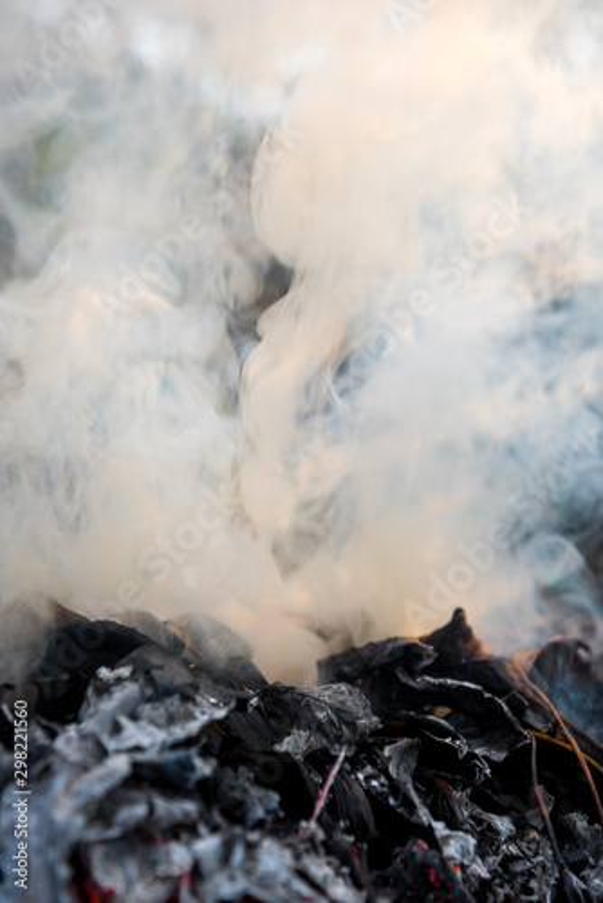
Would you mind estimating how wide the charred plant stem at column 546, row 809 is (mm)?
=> About 3 millimetres.
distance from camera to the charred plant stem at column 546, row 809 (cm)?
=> About 46.1 centimetres.
